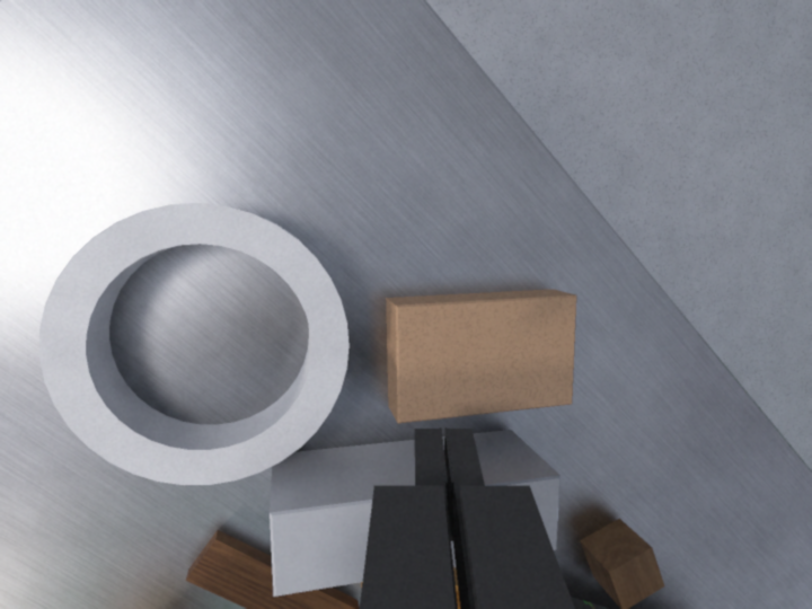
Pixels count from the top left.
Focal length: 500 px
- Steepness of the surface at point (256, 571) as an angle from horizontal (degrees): 0 deg
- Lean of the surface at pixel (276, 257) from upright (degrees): 90 deg
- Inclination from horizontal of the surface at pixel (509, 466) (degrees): 90 deg
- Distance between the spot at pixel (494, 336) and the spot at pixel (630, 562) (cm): 13.5 cm
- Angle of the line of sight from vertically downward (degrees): 16 deg
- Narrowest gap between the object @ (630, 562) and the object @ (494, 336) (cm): 8.6 cm
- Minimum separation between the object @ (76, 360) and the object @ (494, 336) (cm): 1.9 cm
